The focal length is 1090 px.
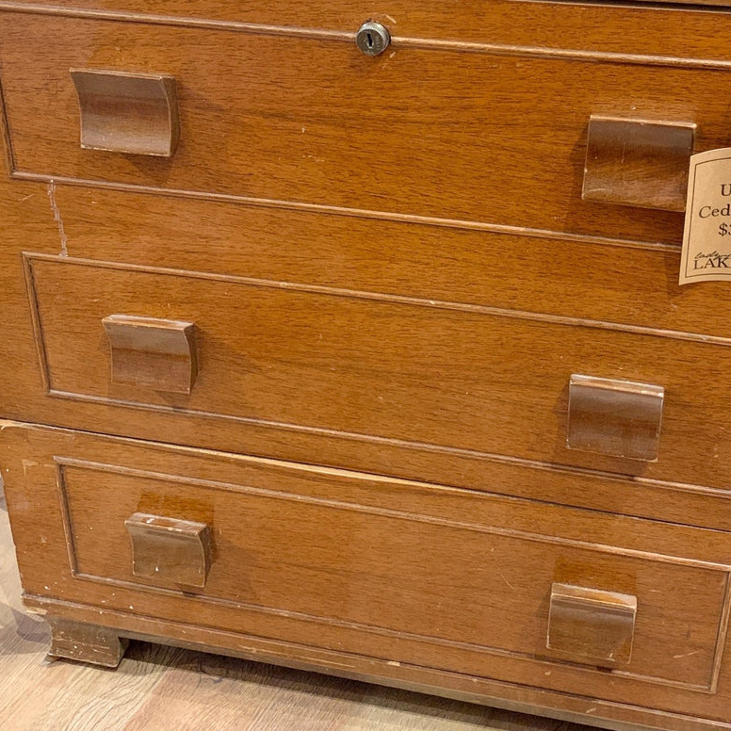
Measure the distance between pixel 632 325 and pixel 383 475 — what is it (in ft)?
0.94

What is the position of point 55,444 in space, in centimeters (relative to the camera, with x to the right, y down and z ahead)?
(-31, 8, 111)

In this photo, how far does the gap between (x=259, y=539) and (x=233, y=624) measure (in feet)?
0.39

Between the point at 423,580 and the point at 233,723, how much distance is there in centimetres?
29

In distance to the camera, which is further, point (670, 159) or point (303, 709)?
point (303, 709)

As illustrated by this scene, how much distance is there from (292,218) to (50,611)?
573mm

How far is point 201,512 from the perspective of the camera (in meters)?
1.11

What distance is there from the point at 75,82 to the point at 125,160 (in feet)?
0.25

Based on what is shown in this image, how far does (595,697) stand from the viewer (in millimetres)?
1077

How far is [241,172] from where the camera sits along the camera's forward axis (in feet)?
2.98

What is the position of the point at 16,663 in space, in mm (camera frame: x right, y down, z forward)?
(-392, 334, 1270)

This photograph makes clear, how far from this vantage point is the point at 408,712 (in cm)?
121

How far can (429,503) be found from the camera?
1.03 meters

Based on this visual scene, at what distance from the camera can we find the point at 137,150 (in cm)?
90

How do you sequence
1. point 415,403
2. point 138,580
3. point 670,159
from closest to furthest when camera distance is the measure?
point 670,159 < point 415,403 < point 138,580

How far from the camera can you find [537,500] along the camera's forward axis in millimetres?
992

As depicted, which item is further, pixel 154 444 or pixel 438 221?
pixel 154 444

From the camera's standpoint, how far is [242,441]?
3.47 ft

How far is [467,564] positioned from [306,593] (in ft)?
0.59

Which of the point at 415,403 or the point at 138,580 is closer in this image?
the point at 415,403

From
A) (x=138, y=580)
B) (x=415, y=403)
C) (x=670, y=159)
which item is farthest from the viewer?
(x=138, y=580)

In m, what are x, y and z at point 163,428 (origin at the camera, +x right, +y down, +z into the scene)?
(-0.20, 0.06, 1.07)

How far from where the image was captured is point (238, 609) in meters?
1.16
